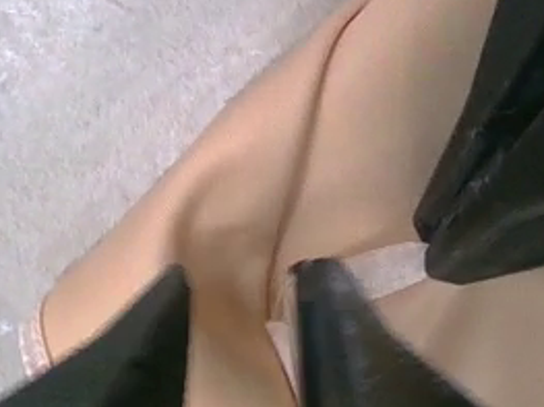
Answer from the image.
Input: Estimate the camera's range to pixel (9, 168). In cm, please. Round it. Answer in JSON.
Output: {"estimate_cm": 18}
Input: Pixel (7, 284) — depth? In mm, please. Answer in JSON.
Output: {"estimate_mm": 193}
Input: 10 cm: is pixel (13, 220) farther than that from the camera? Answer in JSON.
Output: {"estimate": true}
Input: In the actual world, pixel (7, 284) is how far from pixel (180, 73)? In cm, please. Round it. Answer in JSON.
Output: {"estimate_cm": 6}
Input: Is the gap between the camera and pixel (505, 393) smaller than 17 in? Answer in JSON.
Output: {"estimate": true}
